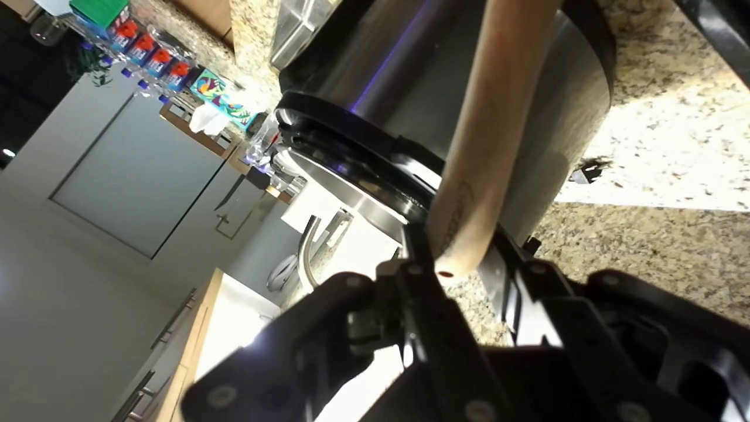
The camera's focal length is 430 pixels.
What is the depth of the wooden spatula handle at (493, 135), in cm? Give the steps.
Actual size ≈ 2.1 cm
Endpoints: (457, 125), (519, 143)
Size in pixels = sqrt((519 - 457)^2 + (143 - 125)^2) = 65 px
Depth = focal length * actual size / size in pixels = 430 * 2.1 / 65 = 13.9 cm
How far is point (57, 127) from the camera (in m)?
4.420
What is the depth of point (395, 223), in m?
0.457
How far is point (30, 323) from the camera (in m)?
4.042
